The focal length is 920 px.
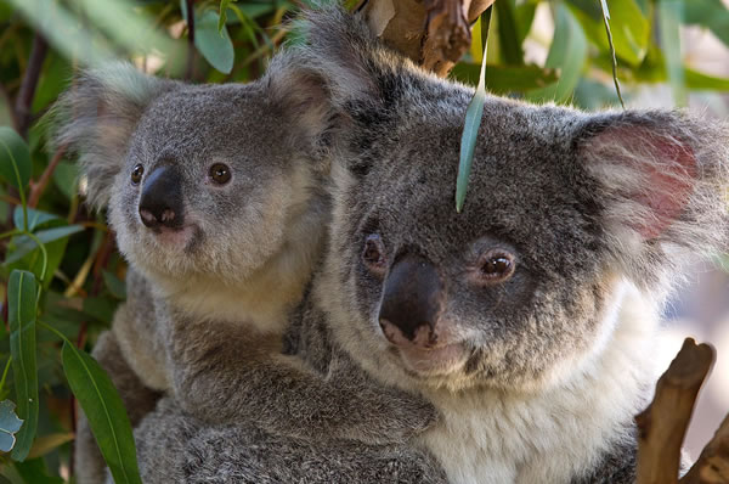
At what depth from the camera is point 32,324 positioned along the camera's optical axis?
226 centimetres

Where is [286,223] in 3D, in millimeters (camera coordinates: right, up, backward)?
(-206, 50, -2410)

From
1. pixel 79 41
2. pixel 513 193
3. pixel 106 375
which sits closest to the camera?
pixel 513 193

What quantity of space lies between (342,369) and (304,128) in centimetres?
67

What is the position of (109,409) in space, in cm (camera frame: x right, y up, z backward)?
(-65, -42, -233)

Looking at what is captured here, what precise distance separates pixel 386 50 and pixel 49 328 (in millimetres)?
1141

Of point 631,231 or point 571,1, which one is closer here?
point 631,231

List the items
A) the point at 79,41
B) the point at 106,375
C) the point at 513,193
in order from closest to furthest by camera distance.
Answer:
the point at 513,193
the point at 106,375
the point at 79,41

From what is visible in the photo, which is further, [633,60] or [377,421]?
[633,60]

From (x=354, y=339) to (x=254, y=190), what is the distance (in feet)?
1.60

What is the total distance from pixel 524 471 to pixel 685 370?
0.74 metres

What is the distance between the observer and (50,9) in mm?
2926

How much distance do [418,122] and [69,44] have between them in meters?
1.62

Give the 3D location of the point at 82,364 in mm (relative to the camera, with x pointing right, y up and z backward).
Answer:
(-727, -314, -2359)

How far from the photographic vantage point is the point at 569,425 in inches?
86.2

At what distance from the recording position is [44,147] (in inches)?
121

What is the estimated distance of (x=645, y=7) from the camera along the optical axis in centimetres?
343

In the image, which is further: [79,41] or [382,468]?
[79,41]

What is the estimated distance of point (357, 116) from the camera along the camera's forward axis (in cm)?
226

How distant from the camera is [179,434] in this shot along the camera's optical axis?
2.39 metres

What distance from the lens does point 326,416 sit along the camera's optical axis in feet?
7.06

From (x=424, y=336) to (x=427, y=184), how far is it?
1.20ft

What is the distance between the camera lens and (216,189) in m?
2.33
